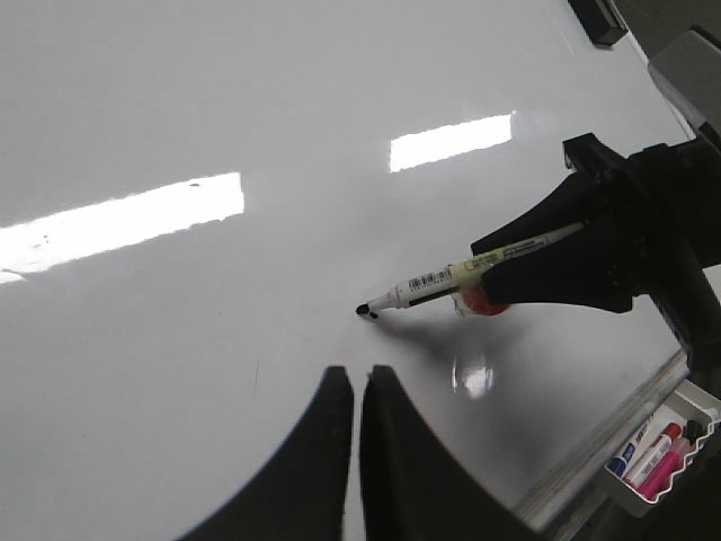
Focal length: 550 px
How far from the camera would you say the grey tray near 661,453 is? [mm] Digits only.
642
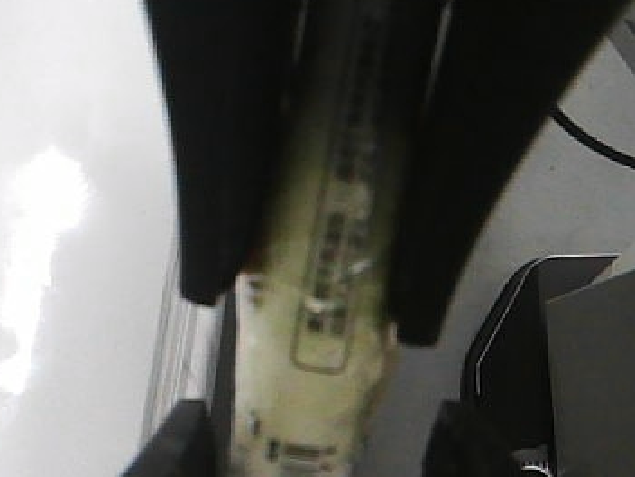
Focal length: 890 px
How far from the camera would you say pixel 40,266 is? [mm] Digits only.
250
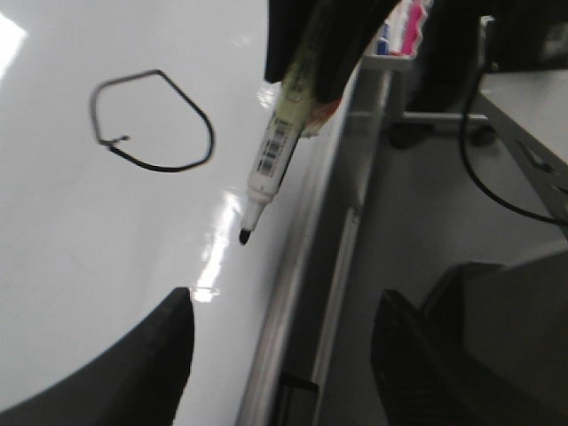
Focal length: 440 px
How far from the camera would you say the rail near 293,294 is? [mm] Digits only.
292
